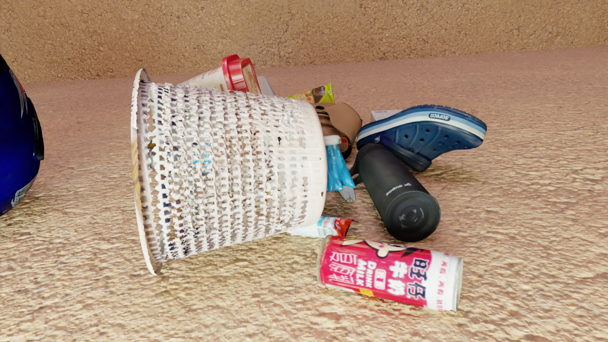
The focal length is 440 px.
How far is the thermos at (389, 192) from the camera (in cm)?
63.3
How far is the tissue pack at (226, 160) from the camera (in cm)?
82.2
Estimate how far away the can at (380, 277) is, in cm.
42.5
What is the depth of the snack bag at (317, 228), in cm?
55.9
